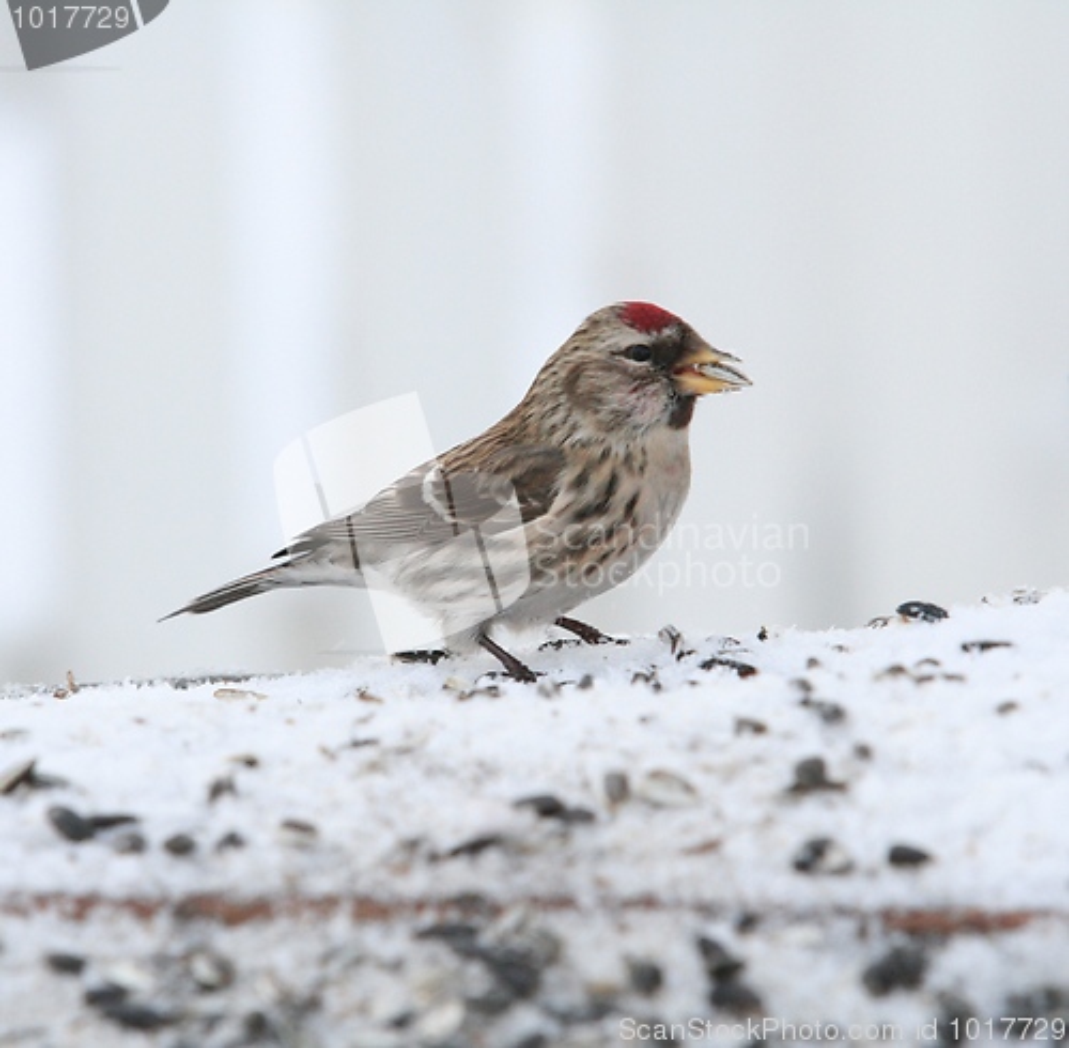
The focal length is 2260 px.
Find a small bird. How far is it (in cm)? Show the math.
Location: (531, 495)
Opposite edges: (172, 614), (736, 362)
Size in pixels = √((736 - 172)² + (614 - 362)²) = 618 px
Actual size ≈ 12.6 cm
Distance from the camera = focal length × actual size / size in pixels = 2260 × 12.6 / 618 = 46.1 cm
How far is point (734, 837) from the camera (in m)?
0.306
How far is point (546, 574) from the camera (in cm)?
44.2
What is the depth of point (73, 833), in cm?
31.2
